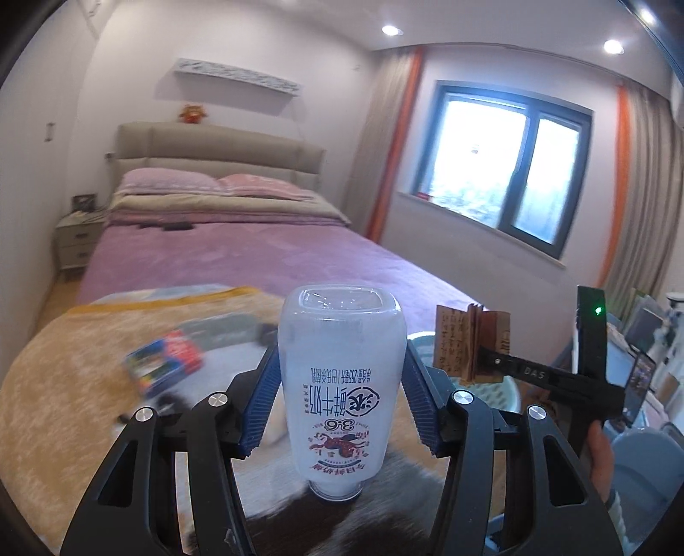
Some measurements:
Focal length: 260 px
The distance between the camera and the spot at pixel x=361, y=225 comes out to 9 ft.
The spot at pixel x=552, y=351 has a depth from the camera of 5 ft.
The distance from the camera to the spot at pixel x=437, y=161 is 7 ft.
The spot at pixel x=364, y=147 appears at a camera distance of 8 ft.
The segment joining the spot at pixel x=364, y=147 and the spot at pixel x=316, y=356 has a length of 9 ft.
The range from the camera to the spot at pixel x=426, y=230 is 7 ft.
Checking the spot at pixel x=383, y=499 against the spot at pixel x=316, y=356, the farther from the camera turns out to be the spot at pixel x=383, y=499.
